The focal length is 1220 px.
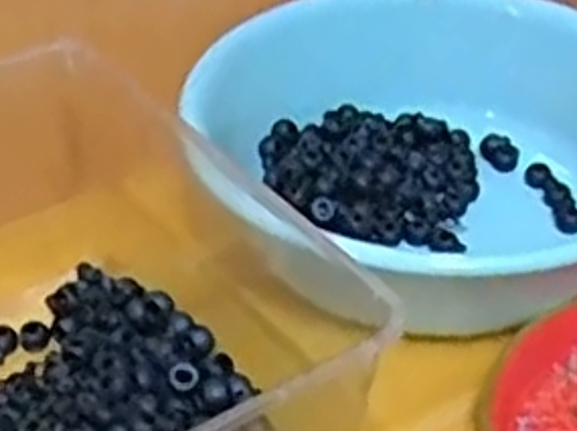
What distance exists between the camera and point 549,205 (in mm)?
778

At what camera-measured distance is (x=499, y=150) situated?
2.654 ft

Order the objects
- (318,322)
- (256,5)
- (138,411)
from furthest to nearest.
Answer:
(256,5) → (318,322) → (138,411)

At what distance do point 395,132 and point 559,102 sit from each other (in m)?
0.108

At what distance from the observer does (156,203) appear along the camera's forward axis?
2.481 ft

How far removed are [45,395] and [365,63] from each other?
0.315 meters

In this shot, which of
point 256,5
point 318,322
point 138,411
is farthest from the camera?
point 256,5

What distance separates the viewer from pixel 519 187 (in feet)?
2.588

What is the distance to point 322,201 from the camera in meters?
0.743

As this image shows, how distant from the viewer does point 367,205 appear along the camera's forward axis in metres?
0.750

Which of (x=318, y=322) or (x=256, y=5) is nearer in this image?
(x=318, y=322)

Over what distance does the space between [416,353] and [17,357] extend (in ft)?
0.717

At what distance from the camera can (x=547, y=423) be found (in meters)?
0.627

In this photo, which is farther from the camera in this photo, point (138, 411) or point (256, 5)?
point (256, 5)

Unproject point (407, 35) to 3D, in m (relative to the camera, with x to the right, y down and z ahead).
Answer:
(0.079, -0.118, 0.803)

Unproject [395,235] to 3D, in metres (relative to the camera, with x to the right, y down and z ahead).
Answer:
(0.066, 0.012, 0.742)

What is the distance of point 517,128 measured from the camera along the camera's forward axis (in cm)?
80.5

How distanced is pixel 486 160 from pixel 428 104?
56mm

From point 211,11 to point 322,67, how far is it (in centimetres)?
9.7

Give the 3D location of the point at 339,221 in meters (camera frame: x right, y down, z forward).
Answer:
(0.031, 0.004, 0.736)

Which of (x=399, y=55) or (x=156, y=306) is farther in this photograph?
(x=399, y=55)

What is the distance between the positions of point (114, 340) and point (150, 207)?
0.412 ft

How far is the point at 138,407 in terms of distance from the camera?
0.604 meters
